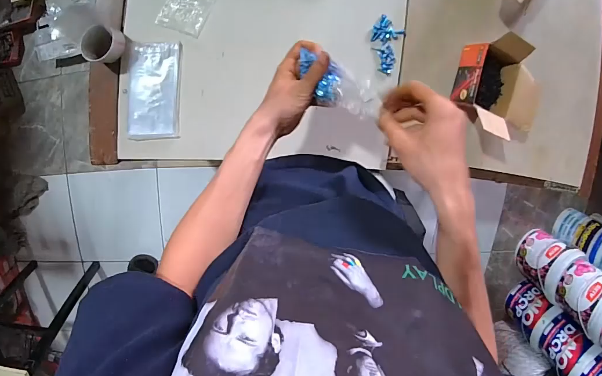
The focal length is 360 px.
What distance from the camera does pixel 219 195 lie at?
396 millimetres

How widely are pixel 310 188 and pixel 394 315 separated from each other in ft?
0.811

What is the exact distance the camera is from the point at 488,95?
0.593 meters

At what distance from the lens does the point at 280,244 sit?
30.8 centimetres

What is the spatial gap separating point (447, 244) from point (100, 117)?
1.802ft

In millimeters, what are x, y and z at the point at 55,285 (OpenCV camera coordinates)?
(-1185, 418, 1366)

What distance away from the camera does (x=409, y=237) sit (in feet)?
1.175

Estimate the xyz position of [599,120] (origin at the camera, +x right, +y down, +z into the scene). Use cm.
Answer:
(80.9, -22.6, 70.9)

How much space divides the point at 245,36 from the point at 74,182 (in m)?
1.121

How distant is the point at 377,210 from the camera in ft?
1.251

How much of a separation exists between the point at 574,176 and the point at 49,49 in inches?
68.65

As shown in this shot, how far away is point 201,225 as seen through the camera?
38.1 cm

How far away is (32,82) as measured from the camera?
3.584 feet

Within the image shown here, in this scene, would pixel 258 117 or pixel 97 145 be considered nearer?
pixel 258 117

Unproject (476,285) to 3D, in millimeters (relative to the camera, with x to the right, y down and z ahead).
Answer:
(181, 95, 325)

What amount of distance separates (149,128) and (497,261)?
1.938 m

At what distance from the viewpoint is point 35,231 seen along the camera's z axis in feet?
4.112

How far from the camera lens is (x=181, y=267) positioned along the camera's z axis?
1.167ft

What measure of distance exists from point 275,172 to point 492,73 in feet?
1.417
